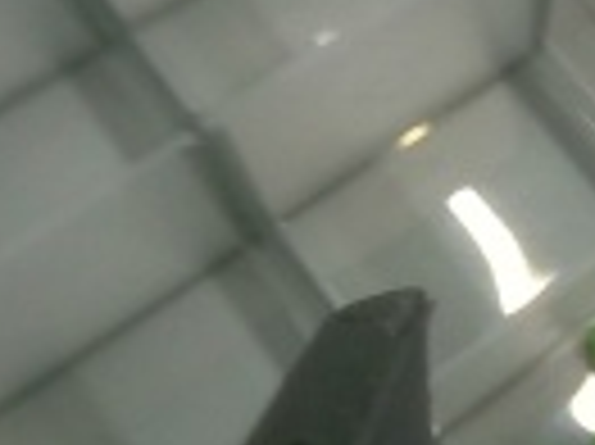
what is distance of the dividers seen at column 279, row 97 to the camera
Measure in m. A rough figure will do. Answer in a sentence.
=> From where the picture was taken, the dividers seen at column 279, row 97 is about 0.15 m away.
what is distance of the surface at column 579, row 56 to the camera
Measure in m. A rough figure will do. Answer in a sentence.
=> From where the picture was taken, the surface at column 579, row 56 is about 0.18 m away.
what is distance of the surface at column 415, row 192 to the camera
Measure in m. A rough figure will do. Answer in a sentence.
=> From where the picture was taken, the surface at column 415, row 192 is about 0.18 m away.
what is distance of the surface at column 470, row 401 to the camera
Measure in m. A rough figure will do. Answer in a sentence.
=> From where the picture was taken, the surface at column 470, row 401 is about 0.16 m away.
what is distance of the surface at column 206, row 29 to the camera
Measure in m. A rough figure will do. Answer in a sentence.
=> From where the picture was taken, the surface at column 206, row 29 is about 0.20 m away.
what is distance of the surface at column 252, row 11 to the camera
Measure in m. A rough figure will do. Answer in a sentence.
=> From where the picture was taken, the surface at column 252, row 11 is about 0.20 m away.
